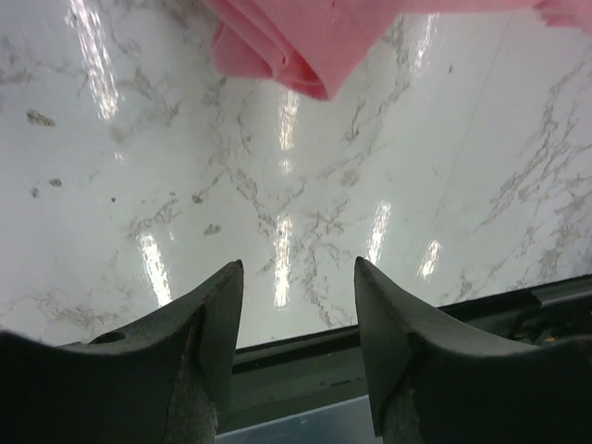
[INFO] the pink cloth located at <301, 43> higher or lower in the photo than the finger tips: higher
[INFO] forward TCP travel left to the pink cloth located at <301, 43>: 5cm
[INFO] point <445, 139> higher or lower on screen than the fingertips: higher
